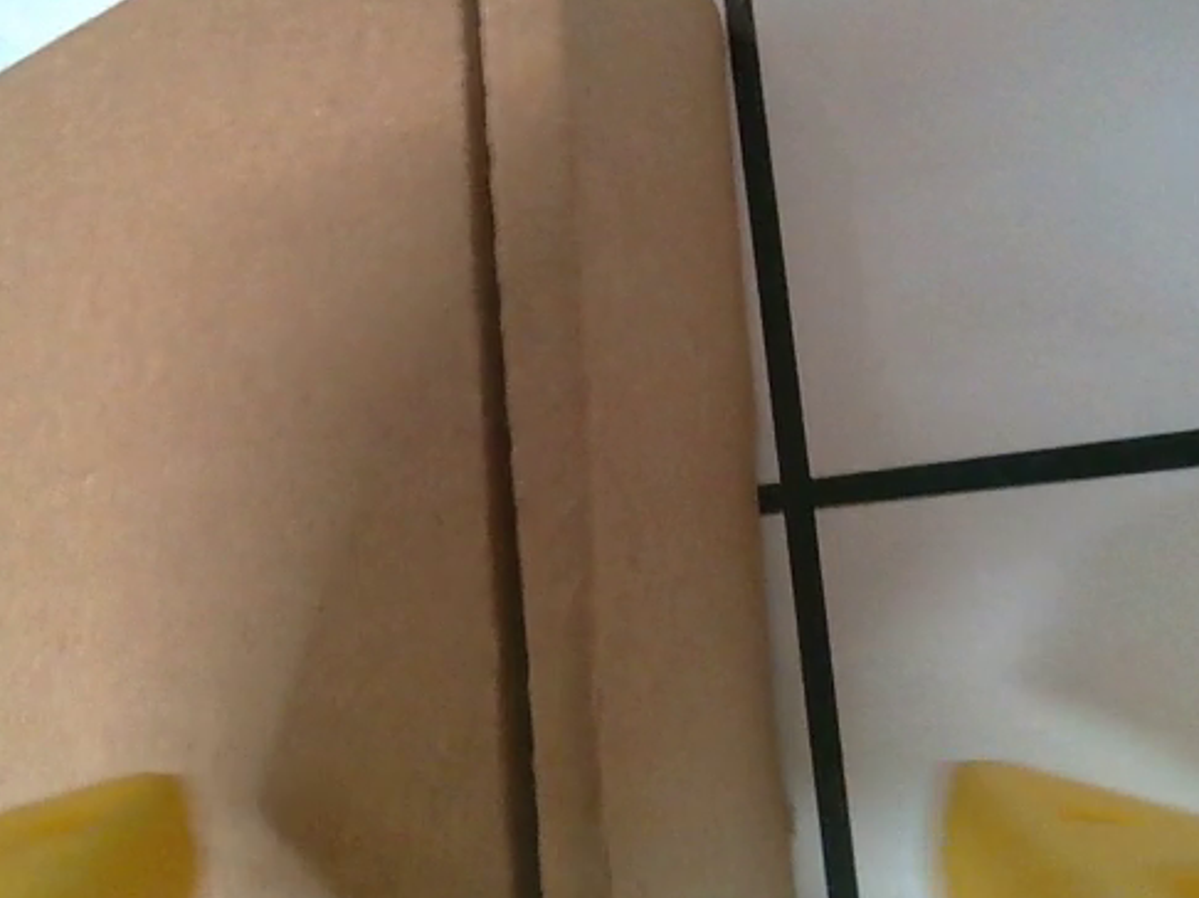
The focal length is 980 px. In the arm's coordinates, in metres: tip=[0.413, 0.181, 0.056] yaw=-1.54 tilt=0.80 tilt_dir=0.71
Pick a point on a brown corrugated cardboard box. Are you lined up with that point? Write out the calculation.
Brown corrugated cardboard box: pixel (255, 395)
Spot straight below the gripper: (563, 821)
Error right in the image ≈ -0.029 m
Error up in the image ≈ 0.043 m
Image right, in the arm's axes = (cos(yaw), sin(yaw)) = (cos(-1.54), sin(-1.54)) = (0.031, -1.000)
Image up, in the arm's axes = (-sin(yaw), cos(yaw)) = (1.000, 0.031)
Move = error right · image right + error up · image up = -0.029 · (0.031, -1.000) + 0.043 · (1.000, 0.031) = (0.042, 0.030) m
New position = tip + move = (0.413, 0.181) + (0.042, 0.030) = (0.455, 0.211) m
Length of the move = √(0.042² + 0.030²) = 0.052 m
Lined up (within 0.02 m)? 0.052 ≥ 0.02, so no
